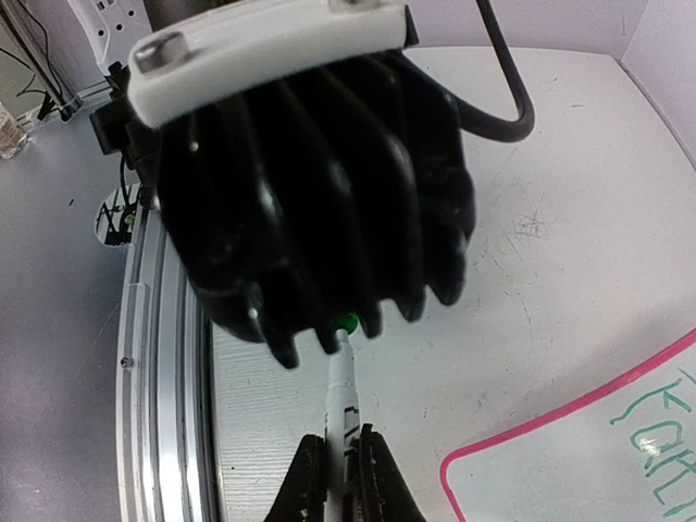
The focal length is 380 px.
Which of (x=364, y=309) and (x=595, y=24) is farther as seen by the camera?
(x=595, y=24)

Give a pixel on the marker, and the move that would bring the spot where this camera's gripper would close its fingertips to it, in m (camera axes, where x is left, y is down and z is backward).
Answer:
(345,397), offset (0.001, -0.012, -0.011)

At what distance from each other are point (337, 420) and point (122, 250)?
14.84 inches

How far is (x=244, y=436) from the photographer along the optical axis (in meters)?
0.298

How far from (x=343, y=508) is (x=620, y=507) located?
0.202 m

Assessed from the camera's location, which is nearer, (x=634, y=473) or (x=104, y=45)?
(x=634, y=473)

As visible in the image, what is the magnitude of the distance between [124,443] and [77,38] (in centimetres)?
58.4

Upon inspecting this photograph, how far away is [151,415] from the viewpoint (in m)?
0.299

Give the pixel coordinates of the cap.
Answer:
(345, 324)

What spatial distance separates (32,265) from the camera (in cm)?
38.2

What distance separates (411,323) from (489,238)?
0.404 ft

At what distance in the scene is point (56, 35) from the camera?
1.312 feet

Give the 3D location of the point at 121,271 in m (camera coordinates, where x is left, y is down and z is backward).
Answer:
(0.241, 0.009, -0.366)

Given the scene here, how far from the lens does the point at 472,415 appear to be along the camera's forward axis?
11.47 inches

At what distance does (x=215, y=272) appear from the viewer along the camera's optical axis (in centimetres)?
3.5

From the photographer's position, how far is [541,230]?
36.2 cm

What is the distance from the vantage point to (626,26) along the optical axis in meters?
0.463

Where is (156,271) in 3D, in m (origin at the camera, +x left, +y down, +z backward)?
(0.193, 0.009, -0.362)

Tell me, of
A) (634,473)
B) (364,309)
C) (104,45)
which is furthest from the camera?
(104,45)
